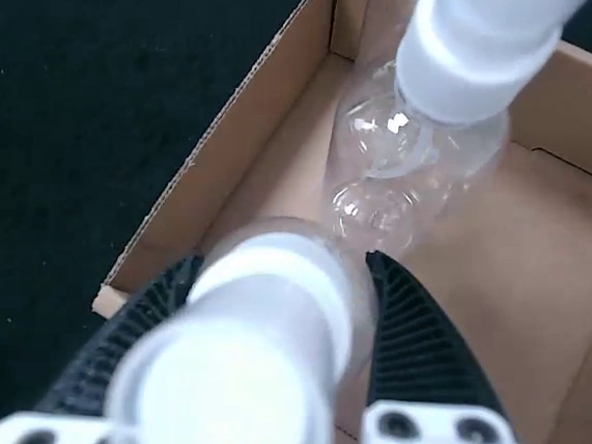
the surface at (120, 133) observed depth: 7.9 inches
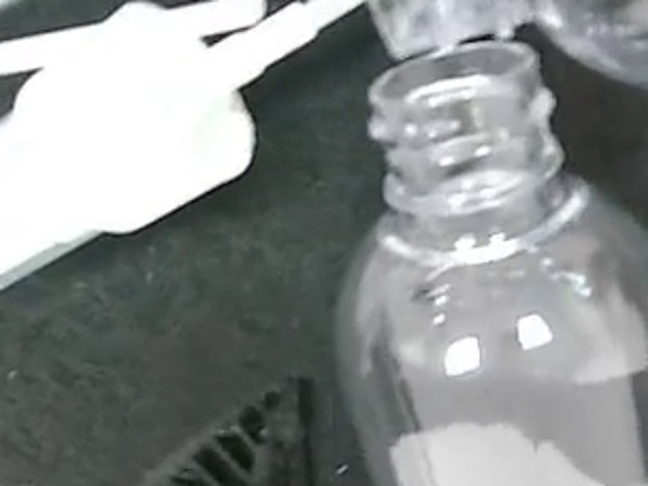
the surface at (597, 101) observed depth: 4.9 inches
